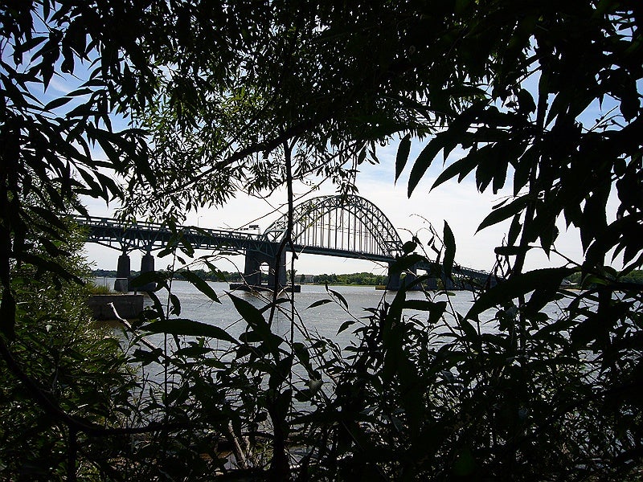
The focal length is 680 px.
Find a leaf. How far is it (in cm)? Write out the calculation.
Pixel: (518, 287)
Opposite edges: (467, 313), (572, 268)
Span in pixels = √((572 − 467)² + (313 − 268)²) = 114 px
Physical span ≈ 11.3 cm
Distance = focal length × physical span / span in pixels = 680 × 11.3 / 114 = 67.4 cm
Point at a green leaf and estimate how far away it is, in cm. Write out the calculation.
Pixel: (188, 329)
Opposite edges: (142, 326), (238, 342)
Span in pixels = √((238 − 142)² + (342 − 326)²) = 97 px
Physical span ≈ 9.8 cm
Distance = focal length × physical span / span in pixels = 680 × 9.8 / 97 = 68.7 cm
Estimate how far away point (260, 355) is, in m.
0.756
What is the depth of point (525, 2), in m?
0.656
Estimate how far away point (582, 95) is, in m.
0.738
